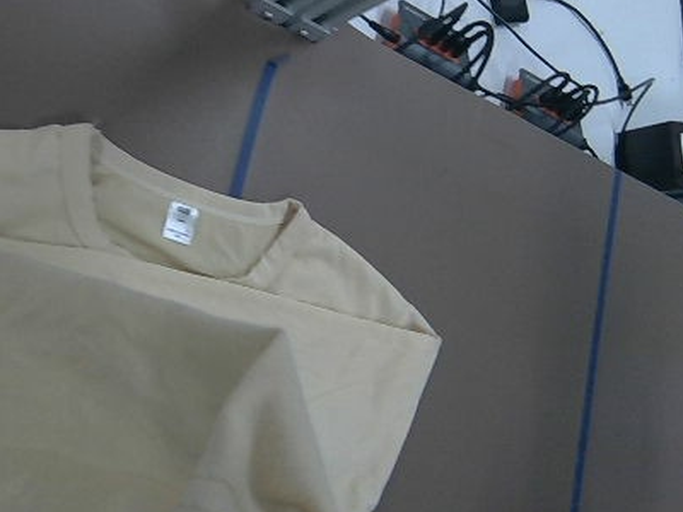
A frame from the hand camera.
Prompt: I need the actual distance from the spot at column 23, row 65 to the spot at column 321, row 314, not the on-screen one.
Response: 10 inches

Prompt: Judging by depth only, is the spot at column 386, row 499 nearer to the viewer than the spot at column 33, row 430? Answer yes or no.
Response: no

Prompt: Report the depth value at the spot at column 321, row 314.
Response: 22 inches

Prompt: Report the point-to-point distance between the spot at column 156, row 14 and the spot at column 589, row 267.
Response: 17 inches

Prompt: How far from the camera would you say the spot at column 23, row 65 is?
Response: 18 inches

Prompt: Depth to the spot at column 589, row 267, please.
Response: 29 inches

